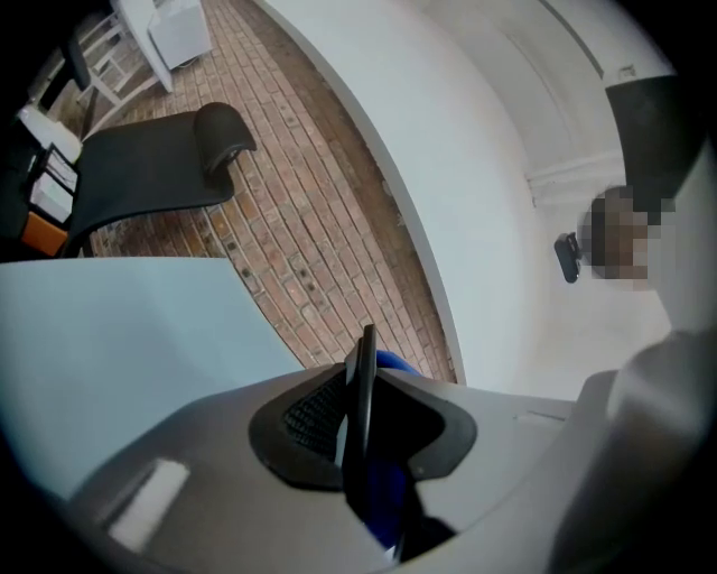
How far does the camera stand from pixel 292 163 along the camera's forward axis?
53.8cm

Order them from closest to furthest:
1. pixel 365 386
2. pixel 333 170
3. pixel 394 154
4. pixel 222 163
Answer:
1. pixel 365 386
2. pixel 222 163
3. pixel 394 154
4. pixel 333 170

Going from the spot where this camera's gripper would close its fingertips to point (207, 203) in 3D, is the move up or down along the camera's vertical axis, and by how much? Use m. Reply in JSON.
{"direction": "up", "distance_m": 0.264}

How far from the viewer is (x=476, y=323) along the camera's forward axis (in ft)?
2.541

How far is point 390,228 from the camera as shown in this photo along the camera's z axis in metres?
0.702

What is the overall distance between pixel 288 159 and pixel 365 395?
0.750 metres

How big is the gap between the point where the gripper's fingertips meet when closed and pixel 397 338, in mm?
740

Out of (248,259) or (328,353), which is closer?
(248,259)

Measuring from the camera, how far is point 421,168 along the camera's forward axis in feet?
1.814

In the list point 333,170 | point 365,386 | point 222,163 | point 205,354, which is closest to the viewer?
point 365,386

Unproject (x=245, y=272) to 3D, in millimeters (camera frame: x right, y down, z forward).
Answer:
(-401, -45, 542)

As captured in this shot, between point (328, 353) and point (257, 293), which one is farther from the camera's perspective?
point (328, 353)

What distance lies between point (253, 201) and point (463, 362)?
125.6 centimetres

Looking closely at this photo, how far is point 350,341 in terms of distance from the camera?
28.12 inches

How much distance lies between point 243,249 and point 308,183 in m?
0.341

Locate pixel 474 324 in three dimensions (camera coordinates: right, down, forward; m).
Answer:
(0.605, 0.203, 0.771)

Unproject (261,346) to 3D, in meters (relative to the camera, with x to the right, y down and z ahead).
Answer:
(-0.283, 0.180, 0.444)

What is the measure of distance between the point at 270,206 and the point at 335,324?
0.516m

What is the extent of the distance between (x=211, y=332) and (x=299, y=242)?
0.415m

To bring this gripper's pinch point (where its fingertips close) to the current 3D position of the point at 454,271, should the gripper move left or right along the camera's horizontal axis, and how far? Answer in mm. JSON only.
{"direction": "right", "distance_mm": 405}

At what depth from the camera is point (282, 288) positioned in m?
0.594

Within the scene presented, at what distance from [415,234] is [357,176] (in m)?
0.337

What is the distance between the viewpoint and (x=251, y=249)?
53.8 centimetres

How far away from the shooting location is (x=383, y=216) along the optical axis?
2.248 ft

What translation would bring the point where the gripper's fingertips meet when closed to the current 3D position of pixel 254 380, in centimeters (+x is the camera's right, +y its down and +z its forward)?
(-24.3, 16.3, 21.2)

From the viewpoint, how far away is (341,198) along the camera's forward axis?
618 mm

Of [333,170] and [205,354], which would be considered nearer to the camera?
[205,354]
